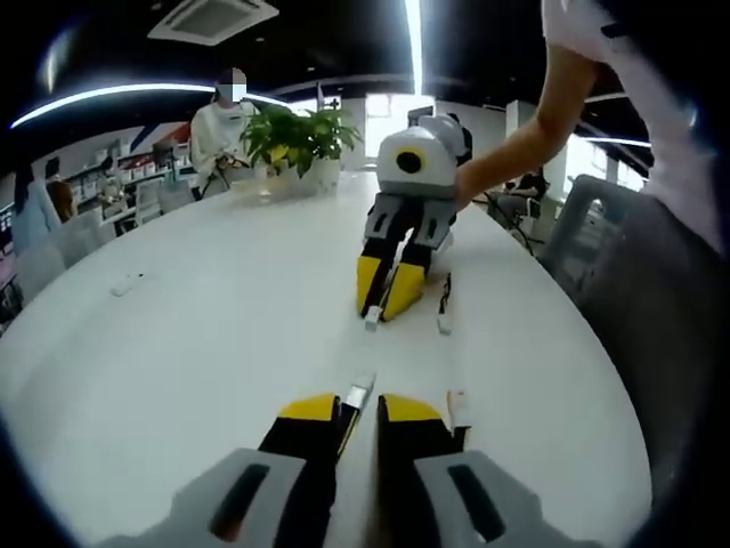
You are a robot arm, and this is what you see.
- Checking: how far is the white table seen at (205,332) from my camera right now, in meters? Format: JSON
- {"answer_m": 0.168}
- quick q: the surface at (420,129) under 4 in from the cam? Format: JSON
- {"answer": false}
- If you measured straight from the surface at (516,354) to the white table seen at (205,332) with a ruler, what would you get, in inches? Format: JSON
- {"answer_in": 9.8}
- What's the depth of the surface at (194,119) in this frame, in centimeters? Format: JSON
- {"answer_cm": 90.9}
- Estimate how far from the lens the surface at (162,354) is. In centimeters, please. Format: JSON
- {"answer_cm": 13.9}
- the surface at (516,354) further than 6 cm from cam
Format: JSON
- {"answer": true}
